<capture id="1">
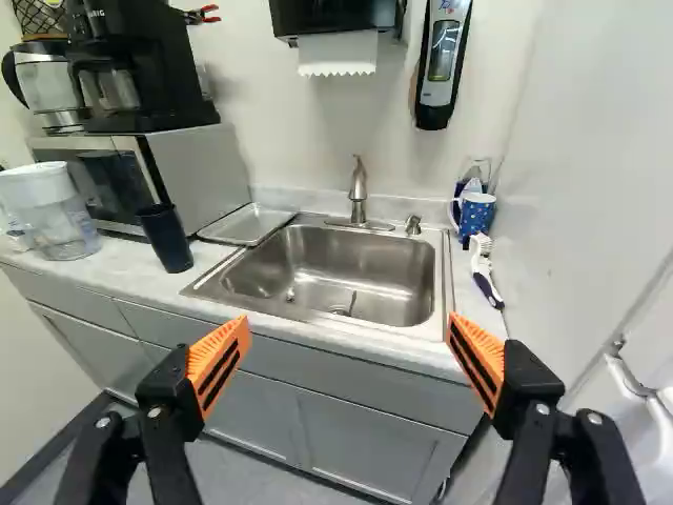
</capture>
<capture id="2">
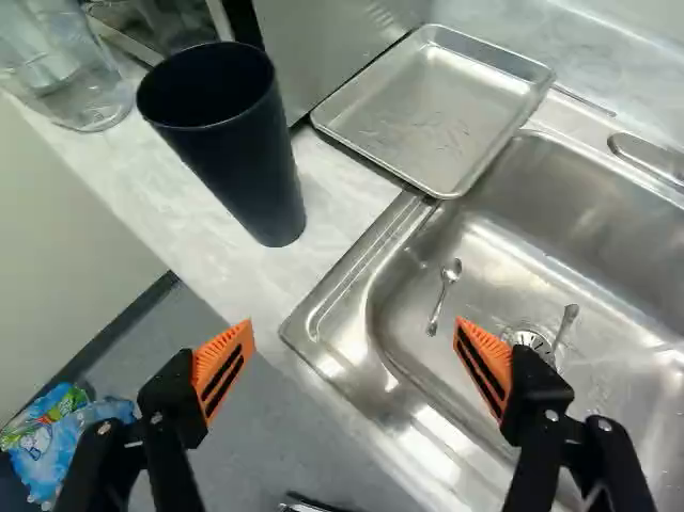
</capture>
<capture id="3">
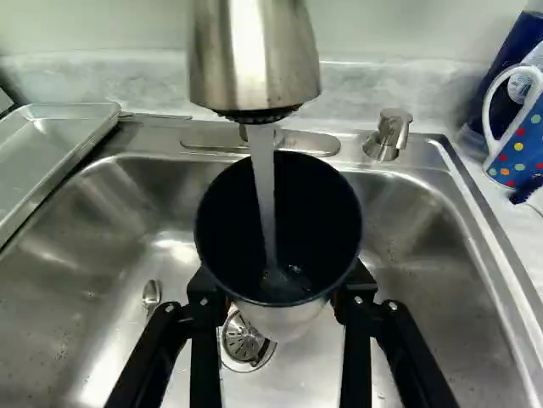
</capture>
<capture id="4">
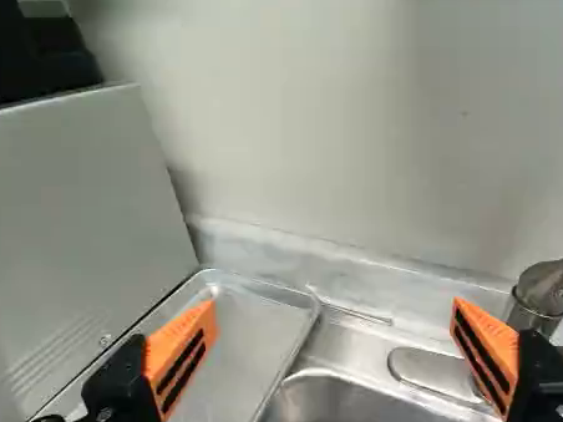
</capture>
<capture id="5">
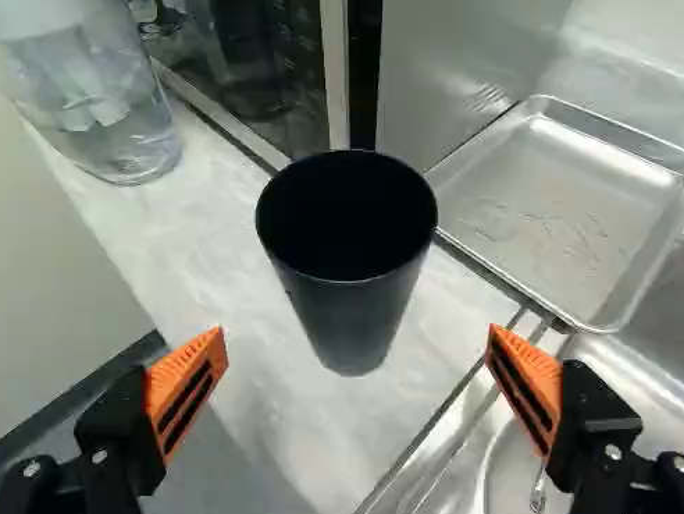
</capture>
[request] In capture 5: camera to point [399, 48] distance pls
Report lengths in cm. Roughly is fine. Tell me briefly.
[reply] It's roughly 23 cm from the lens.
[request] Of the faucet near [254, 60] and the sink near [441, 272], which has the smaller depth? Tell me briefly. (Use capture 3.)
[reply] The faucet.
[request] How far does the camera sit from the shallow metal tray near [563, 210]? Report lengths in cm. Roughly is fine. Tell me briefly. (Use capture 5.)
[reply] Estimated at 37 cm.
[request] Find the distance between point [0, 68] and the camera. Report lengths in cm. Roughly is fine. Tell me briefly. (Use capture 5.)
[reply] It's 31 cm away.
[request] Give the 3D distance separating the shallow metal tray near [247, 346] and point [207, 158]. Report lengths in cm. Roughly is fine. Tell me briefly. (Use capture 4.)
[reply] roughly 30 cm
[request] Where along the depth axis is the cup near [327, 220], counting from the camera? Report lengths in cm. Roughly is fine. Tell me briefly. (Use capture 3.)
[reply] The depth is 14 cm.
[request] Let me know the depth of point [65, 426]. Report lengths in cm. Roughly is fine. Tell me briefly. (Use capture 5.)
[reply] Roughly 108 cm.
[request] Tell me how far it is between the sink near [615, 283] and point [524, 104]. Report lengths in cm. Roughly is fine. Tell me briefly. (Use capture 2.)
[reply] 35 cm or so.
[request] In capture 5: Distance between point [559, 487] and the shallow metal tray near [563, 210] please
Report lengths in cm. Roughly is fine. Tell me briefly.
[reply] 34 cm or so.
